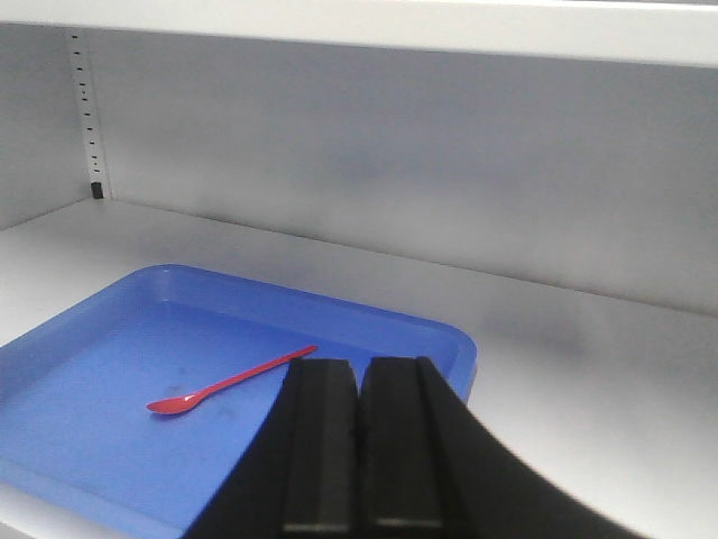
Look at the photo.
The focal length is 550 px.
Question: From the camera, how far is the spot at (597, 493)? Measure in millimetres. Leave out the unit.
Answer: 348

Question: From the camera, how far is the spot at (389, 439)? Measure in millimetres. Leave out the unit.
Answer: 92

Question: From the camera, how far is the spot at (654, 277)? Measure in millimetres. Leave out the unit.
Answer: 566

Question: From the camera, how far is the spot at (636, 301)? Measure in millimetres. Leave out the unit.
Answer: 580

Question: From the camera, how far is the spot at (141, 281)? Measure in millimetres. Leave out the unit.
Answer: 520

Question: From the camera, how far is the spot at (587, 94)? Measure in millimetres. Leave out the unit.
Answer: 528

